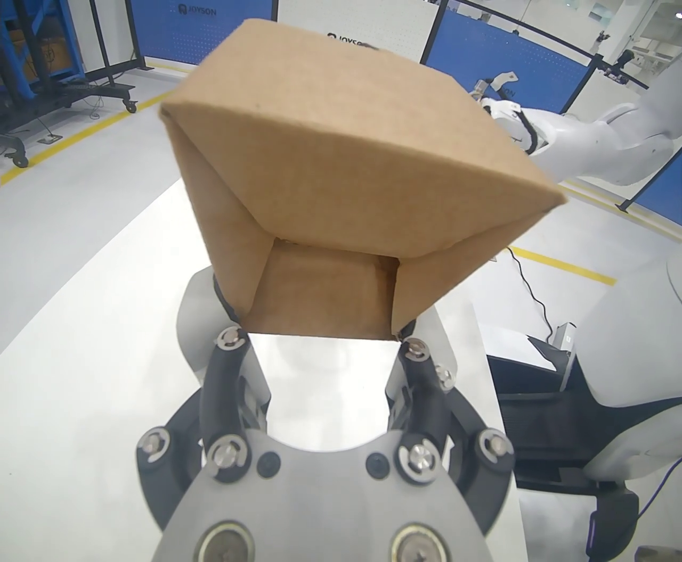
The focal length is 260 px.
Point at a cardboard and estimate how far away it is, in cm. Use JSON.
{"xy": [349, 184], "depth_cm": 5.2}
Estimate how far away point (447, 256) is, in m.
0.073
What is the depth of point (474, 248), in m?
0.068
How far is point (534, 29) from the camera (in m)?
1.998
